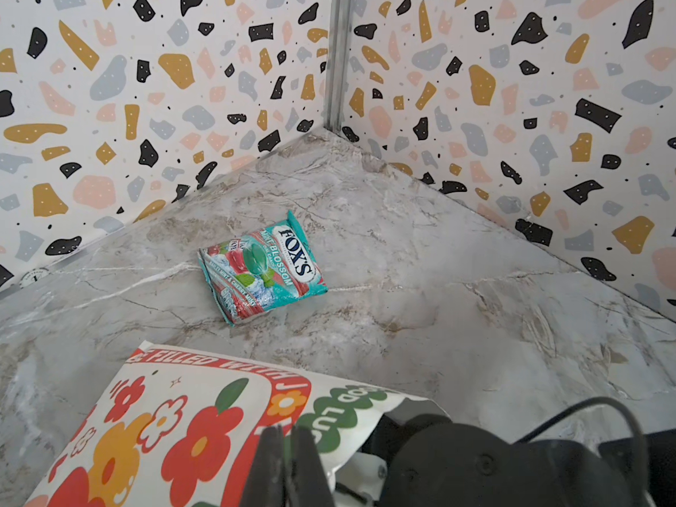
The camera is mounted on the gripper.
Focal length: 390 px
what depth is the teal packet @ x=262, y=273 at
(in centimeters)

about 49 cm

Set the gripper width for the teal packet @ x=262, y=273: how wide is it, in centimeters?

about 14 cm

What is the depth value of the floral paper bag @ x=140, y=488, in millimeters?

about 180 mm

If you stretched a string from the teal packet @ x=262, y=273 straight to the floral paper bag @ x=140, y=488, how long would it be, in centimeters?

about 32 cm

